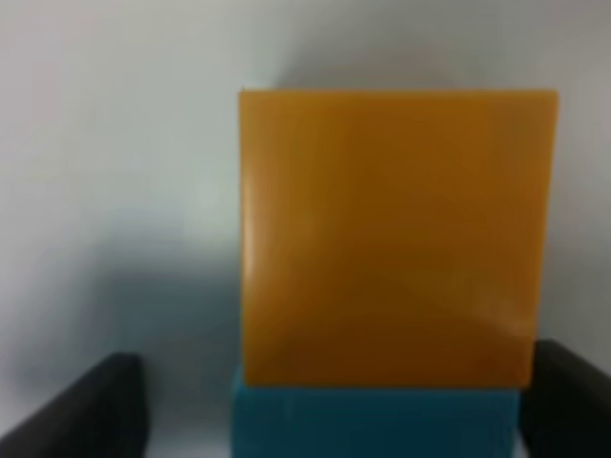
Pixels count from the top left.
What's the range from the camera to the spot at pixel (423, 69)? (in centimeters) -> 12.9cm, roughly.
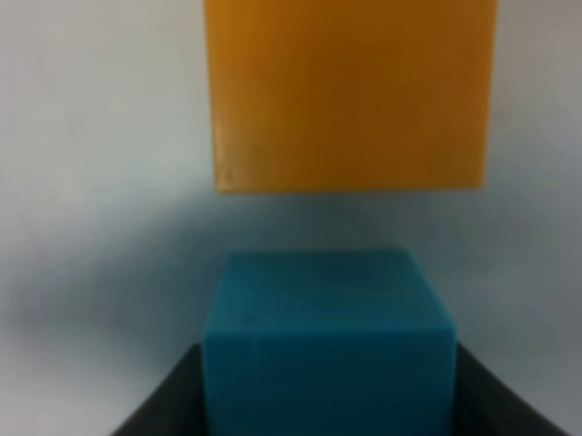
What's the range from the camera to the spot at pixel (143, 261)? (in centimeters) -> 14.9cm, roughly.
